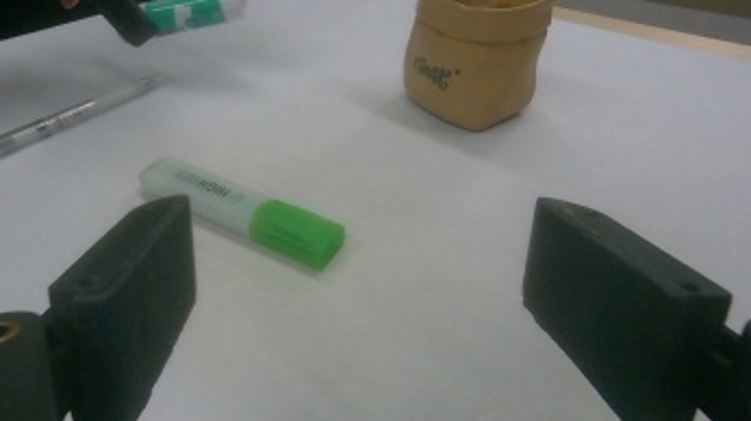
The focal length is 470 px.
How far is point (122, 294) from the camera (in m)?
0.066
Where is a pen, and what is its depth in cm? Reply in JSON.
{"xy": [7, 142], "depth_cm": 30.3}
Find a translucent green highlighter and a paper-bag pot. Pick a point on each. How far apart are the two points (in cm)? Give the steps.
Translucent green highlighter: pixel (274, 222), depth ~ 22.2 cm
Paper-bag pot: pixel (478, 35), depth ~ 25.7 cm
Gap in the image plane ~ 14.8 cm
Depth gap = 25.7 - 22.2 = 3.5 cm
Distance = sqrt(gap in the image plane**2 + depth gap**2) = sqrt(14.8**2 + 3.5**2) = 15.2 cm
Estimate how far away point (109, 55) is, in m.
0.415
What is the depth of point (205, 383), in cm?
17.7
